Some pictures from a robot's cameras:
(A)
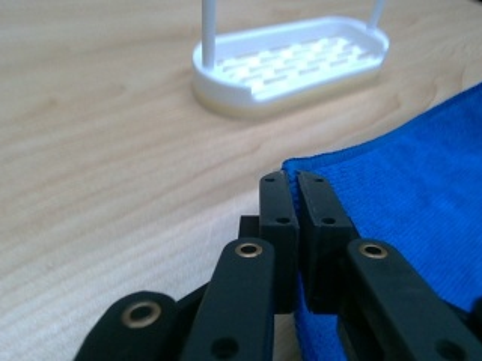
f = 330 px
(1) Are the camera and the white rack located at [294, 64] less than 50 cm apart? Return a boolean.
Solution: True
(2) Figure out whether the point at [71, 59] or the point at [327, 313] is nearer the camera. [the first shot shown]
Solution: The point at [327, 313].
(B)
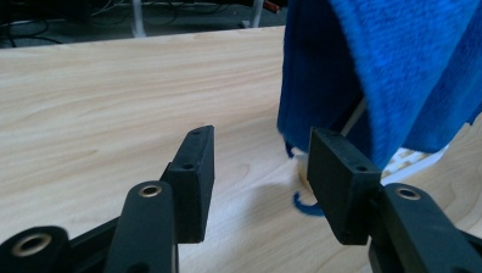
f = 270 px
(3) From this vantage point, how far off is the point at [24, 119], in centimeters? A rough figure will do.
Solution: 23 cm.
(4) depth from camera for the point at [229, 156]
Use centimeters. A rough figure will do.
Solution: 24 cm.
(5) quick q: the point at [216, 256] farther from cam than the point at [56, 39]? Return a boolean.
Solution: False
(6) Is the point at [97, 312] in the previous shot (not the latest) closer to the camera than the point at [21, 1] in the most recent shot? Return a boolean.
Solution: True
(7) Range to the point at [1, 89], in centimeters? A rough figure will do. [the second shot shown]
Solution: 25 cm.
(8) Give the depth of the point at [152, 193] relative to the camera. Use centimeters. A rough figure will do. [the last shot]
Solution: 7 cm.
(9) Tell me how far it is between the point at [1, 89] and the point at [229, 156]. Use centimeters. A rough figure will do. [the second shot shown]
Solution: 23 cm.
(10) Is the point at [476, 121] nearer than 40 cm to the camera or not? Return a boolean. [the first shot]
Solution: True
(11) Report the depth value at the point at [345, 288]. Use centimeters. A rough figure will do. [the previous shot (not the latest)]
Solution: 7 cm.
